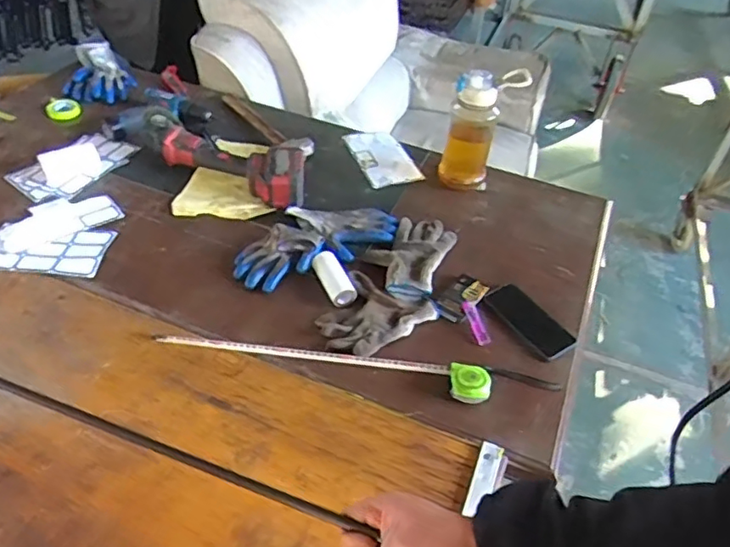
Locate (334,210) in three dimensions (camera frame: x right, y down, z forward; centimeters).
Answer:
(-5.9, -12.0, 113.6)

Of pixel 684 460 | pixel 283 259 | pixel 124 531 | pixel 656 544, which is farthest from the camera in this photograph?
pixel 684 460

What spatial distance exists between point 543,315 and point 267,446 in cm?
50.6

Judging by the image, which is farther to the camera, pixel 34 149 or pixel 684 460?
pixel 684 460

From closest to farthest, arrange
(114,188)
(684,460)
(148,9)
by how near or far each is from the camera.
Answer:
(114,188)
(684,460)
(148,9)

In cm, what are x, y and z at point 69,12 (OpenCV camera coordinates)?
(-107.2, -94.6, 217.1)

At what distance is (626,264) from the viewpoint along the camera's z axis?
2.215 metres

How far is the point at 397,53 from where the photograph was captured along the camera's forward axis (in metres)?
2.139

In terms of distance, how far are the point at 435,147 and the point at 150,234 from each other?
1406mm

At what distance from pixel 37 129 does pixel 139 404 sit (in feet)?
2.650

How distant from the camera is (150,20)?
201.6 centimetres

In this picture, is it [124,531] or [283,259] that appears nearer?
[124,531]

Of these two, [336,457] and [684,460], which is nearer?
[336,457]

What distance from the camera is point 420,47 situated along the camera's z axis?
222.4cm

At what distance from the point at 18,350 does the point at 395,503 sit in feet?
2.137

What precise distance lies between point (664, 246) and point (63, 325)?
7.148 ft

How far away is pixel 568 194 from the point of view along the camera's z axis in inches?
48.87

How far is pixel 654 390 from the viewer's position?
183.7 centimetres

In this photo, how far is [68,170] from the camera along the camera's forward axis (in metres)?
1.188

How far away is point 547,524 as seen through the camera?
488mm

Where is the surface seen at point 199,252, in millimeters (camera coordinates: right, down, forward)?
(-287, -36, 1042)

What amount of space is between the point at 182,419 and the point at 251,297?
0.766ft

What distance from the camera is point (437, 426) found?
33.42 inches
